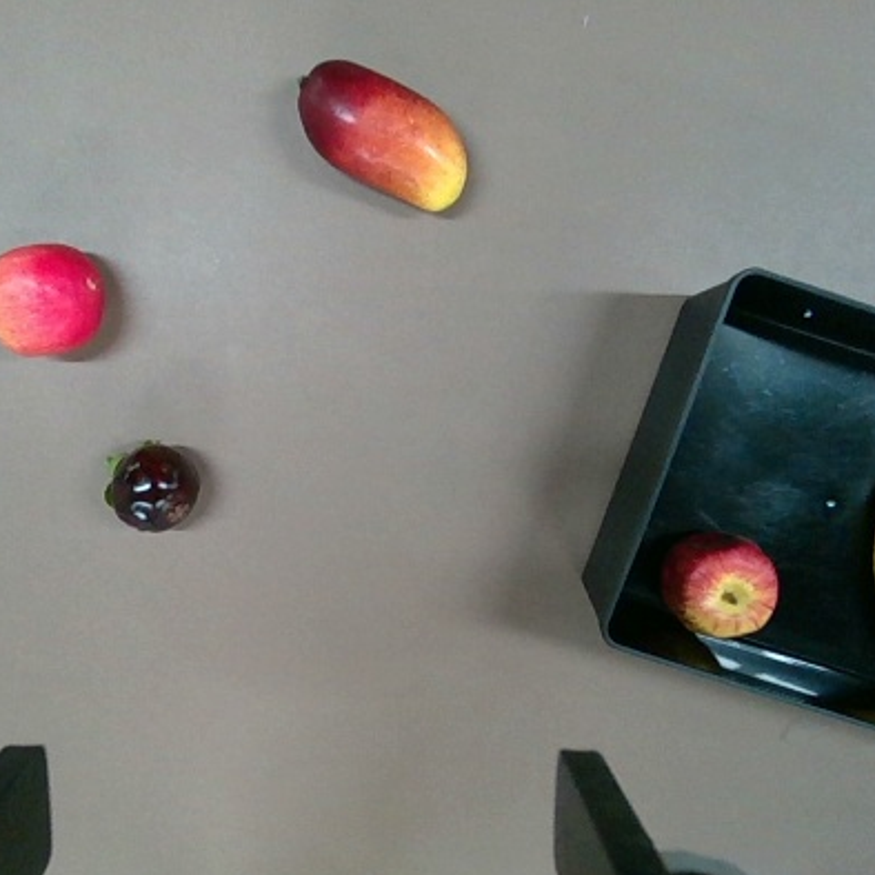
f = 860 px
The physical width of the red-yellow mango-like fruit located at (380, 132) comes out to 2.4 inches.
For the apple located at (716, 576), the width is 2.8 inches.
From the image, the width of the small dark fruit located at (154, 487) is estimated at 2.3 inches.
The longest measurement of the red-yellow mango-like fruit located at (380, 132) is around 4.6 inches.
